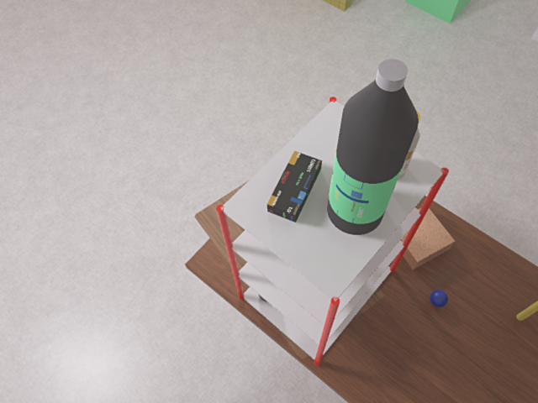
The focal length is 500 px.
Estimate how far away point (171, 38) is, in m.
2.464
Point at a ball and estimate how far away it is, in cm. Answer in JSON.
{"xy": [439, 298], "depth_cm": 114.2}
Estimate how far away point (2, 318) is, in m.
1.815
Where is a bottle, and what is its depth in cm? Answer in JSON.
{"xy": [371, 150], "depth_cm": 56.8}
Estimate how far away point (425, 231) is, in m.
1.208
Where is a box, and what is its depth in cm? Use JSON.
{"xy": [294, 186], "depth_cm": 77.8}
